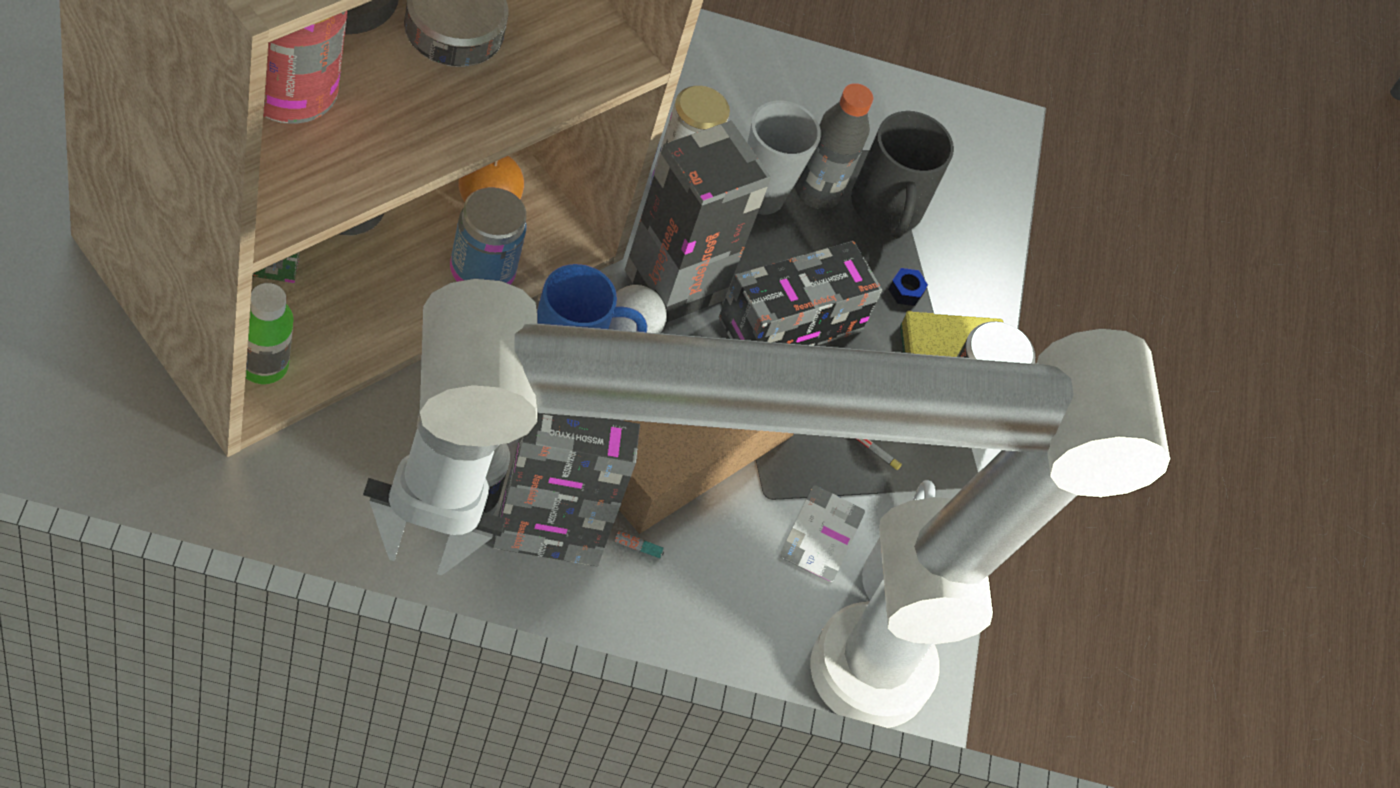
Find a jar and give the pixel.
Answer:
(489,236)

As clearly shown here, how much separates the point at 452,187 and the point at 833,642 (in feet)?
1.914

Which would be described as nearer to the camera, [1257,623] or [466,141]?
[466,141]

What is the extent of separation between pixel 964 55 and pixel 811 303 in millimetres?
1452

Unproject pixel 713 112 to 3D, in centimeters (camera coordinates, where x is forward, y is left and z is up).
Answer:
(209.0, -1.3, 26.6)

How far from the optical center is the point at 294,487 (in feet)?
6.371

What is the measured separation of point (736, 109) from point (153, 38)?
0.782 meters

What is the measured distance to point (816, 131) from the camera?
84.34 inches

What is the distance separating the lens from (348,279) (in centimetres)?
205.3

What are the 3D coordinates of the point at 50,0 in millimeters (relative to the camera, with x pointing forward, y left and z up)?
(2169, 637, 386)

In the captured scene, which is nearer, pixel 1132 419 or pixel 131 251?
pixel 1132 419

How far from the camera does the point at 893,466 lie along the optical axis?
207.7 centimetres

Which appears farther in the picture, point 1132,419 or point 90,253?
point 90,253

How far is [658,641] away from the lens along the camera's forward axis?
1936 millimetres

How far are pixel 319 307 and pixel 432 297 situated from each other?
1.494 feet

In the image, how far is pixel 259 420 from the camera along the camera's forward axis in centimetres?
195.5

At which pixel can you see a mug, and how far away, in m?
(897, 186), 2.171 m

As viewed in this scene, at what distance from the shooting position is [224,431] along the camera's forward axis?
191.8cm

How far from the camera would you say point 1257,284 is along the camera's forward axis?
329.7 centimetres
